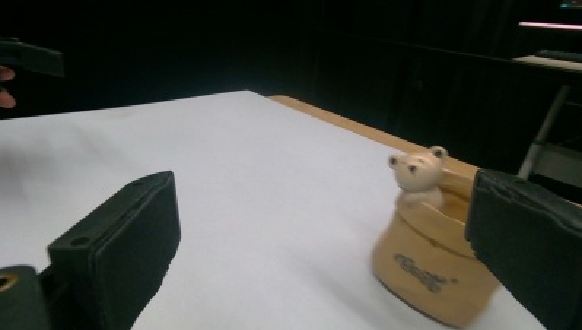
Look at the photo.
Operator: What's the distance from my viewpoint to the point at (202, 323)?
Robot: 19.3 centimeters
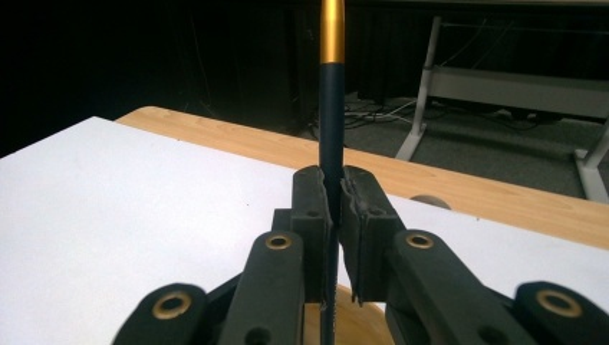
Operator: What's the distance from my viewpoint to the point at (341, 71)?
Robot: 8.1 centimeters
